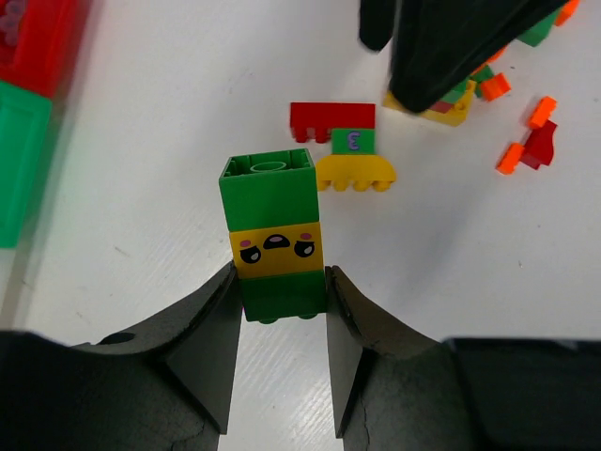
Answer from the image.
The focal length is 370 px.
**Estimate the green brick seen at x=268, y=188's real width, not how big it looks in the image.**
31 millimeters

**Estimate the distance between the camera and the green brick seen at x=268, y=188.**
120 millimeters

